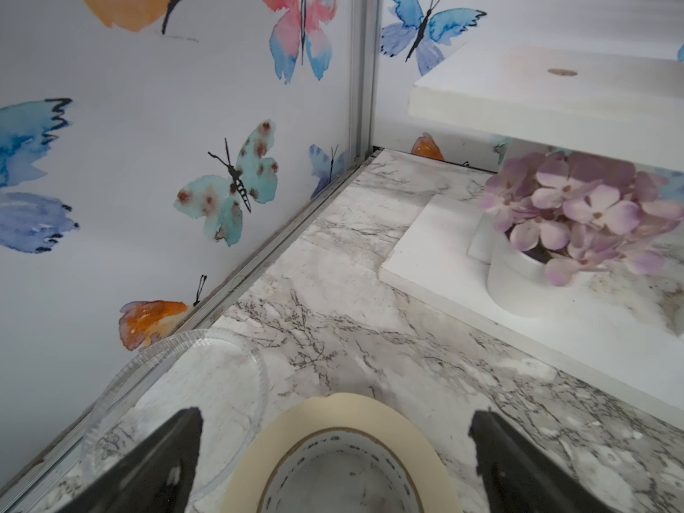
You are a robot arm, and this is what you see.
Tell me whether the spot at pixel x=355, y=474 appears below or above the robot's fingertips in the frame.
Below.
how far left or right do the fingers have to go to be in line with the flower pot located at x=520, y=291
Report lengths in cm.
13.8 centimetres to the right.
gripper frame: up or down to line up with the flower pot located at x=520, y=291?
Down.
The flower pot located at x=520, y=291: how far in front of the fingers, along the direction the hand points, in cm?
12.0 centimetres.
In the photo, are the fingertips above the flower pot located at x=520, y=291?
No.
